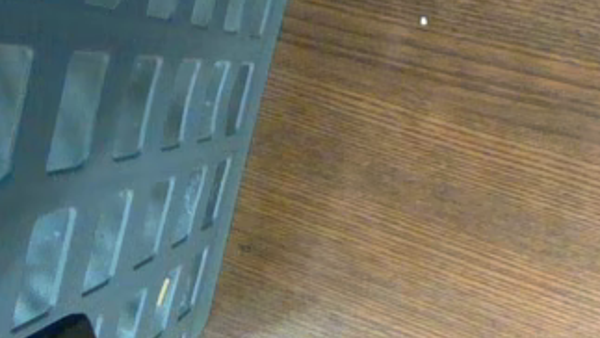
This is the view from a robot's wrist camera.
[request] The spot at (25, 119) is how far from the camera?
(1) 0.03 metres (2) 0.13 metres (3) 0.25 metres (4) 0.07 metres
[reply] (2) 0.13 metres
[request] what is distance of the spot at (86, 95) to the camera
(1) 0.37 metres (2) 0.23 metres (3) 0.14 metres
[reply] (3) 0.14 metres
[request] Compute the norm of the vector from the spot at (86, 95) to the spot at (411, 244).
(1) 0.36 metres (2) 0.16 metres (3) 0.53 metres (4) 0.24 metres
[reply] (2) 0.16 metres
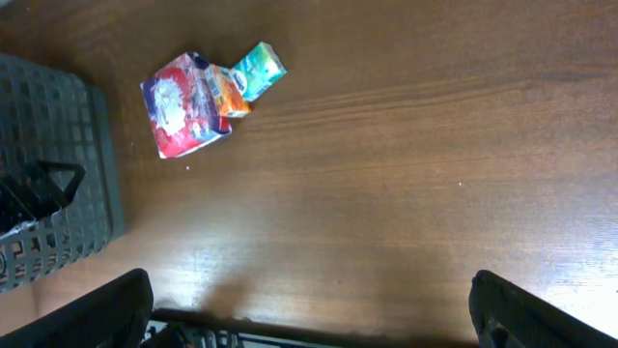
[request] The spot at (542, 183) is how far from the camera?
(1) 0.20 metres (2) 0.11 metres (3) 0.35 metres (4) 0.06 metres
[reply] (3) 0.35 metres
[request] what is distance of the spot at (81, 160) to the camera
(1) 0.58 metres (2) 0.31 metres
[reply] (1) 0.58 metres
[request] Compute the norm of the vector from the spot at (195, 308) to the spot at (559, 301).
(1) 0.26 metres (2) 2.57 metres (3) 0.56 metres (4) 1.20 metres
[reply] (3) 0.56 metres
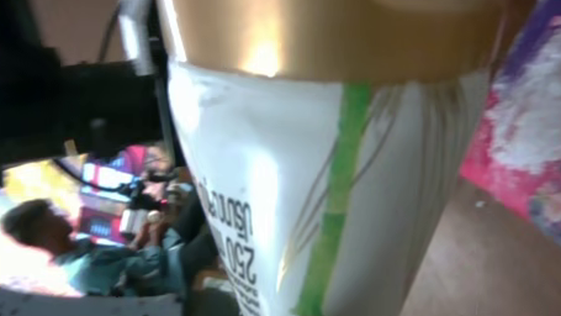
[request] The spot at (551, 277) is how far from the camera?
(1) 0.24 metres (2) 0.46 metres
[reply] (1) 0.24 metres
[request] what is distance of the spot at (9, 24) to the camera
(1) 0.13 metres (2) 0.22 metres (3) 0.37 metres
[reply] (2) 0.22 metres
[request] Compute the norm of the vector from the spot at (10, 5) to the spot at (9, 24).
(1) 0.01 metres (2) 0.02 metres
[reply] (1) 0.01 metres
